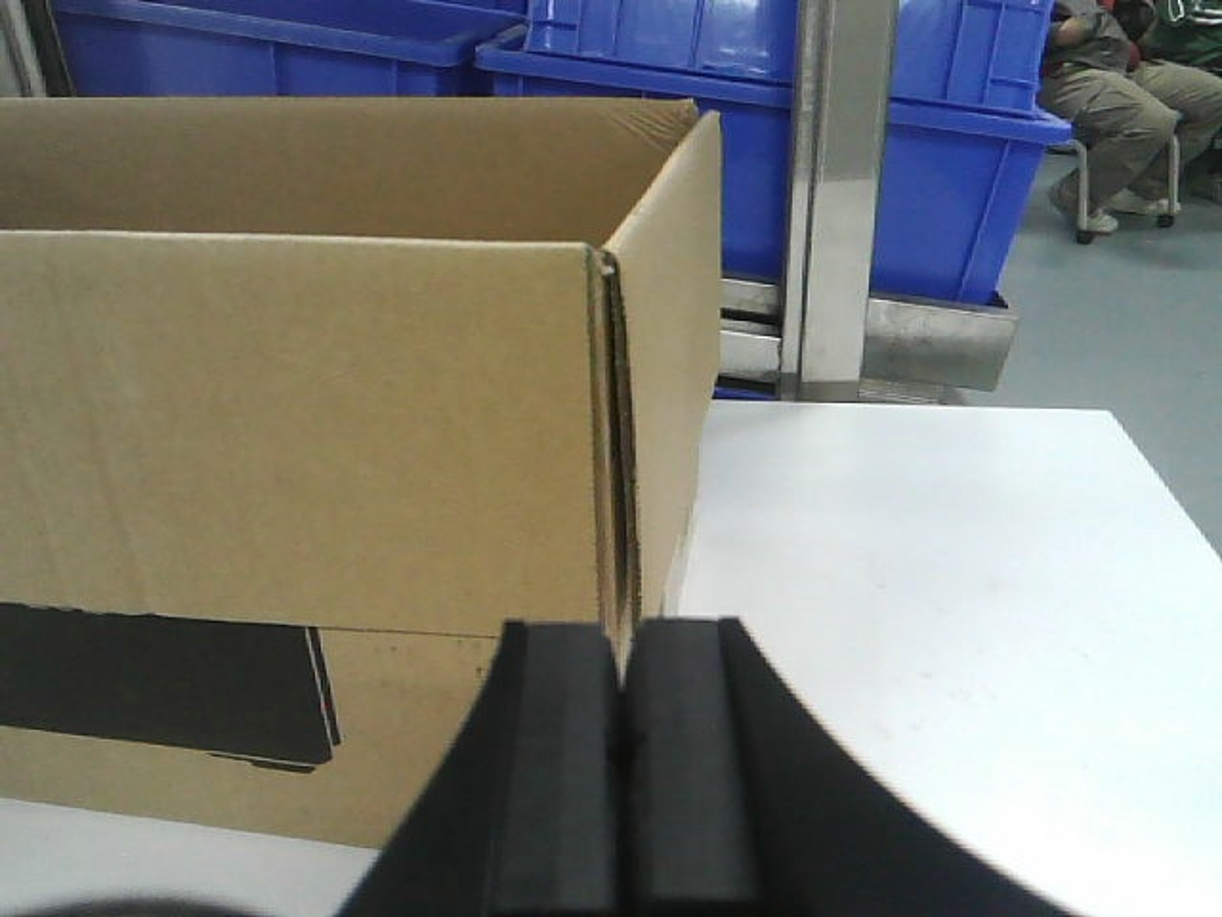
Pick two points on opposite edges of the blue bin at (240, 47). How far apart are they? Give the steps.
Actual size ≈ 34.4 cm
Edge pixels: (63, 47), (474, 47)
Size in pixels = 474 − 63 = 411 px
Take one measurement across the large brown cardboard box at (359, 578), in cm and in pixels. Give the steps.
Actual size ≈ 37.7 cm
Edge pixels: (359, 100), (359, 843)
Size in pixels = 843 − 100 = 743 px
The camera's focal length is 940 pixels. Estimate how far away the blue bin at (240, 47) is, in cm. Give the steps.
Distance = focal length × actual size / size in pixels = 940 × 34.4 / 411 = 78.7 cm
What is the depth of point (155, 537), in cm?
32.3
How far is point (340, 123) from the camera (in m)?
0.527
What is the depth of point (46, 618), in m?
0.348
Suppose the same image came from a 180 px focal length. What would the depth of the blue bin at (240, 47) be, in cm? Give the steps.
Distance = focal length × actual size / size in pixels = 180 × 34.4 / 411 = 15.1 cm
